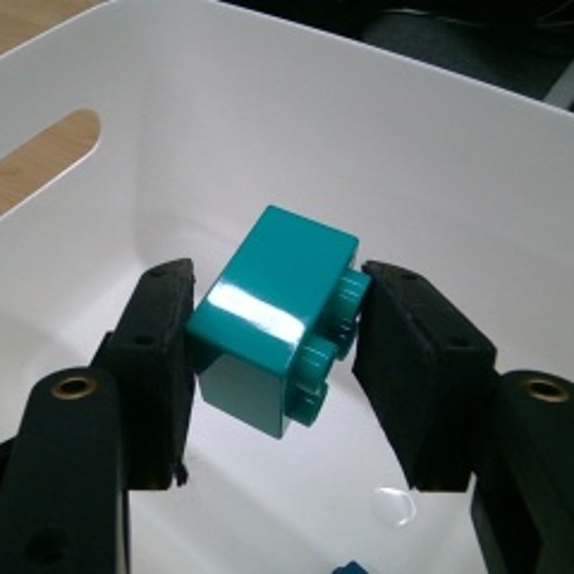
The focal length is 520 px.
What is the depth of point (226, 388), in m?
0.098
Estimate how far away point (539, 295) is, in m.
0.206
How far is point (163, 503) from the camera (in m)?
0.240
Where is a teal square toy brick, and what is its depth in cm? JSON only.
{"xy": [273, 319], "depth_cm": 9.1}
